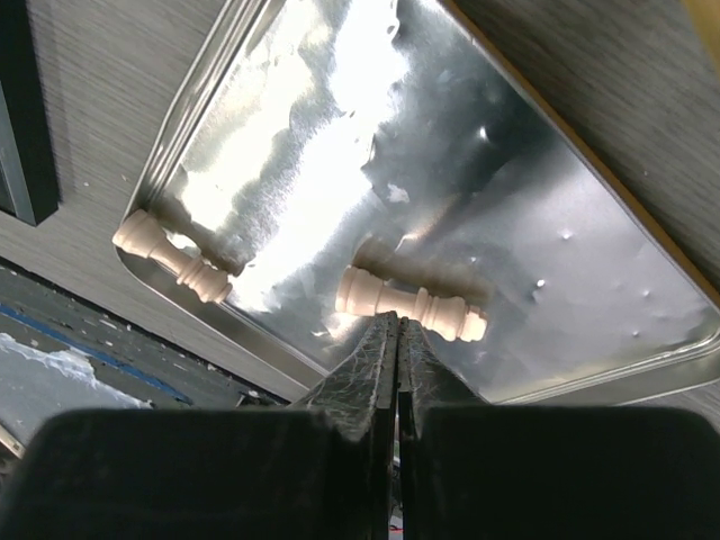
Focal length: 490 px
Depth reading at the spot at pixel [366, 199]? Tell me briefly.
Roughly 0.163 m.
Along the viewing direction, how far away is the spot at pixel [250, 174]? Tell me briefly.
The camera is 0.173 m from the spot at pixel [250, 174].
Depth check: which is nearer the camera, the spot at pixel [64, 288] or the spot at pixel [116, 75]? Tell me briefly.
The spot at pixel [116, 75], I think.
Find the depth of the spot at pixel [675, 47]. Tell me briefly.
I'd estimate 0.101 m.
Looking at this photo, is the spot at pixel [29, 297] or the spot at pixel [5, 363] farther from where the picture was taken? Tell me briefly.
It would be the spot at pixel [5, 363].
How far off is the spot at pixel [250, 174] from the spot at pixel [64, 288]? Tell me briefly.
About 0.183 m, straight-line.
